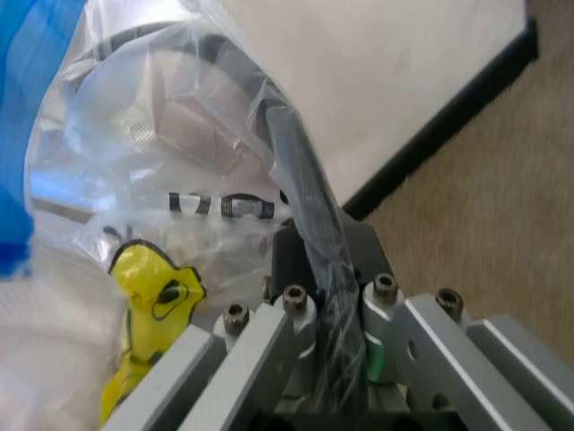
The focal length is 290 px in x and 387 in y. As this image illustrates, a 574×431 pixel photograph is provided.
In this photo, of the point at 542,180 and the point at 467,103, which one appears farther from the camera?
the point at 467,103

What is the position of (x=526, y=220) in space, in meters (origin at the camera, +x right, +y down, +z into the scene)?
(0.322, 0.002, 0.381)

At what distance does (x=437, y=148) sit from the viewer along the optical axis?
1.630 ft

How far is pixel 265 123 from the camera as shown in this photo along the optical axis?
11.0 centimetres

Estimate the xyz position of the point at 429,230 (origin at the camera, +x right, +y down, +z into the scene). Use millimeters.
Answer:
(229, 14, 457)

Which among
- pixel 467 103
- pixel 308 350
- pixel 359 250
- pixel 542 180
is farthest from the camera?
pixel 467 103

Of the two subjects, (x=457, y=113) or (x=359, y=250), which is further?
(x=457, y=113)

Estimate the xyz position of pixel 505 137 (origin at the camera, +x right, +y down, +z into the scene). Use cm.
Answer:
(33.9, -9.2, 44.1)

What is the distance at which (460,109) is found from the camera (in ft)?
1.55

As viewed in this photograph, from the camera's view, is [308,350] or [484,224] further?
[484,224]

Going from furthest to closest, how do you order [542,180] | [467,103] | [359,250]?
[467,103], [542,180], [359,250]

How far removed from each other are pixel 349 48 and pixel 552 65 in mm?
328

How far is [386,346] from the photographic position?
0.09 metres

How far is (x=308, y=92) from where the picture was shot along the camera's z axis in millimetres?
402

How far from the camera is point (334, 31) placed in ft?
1.22

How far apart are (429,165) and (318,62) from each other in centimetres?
24.7

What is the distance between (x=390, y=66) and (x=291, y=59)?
14.8 cm

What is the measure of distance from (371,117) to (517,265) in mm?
242

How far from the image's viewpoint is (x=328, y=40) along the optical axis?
375 mm

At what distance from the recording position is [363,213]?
0.53 m

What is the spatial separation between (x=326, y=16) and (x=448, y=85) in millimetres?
225

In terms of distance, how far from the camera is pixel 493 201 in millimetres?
416

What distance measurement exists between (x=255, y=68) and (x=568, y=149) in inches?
18.80
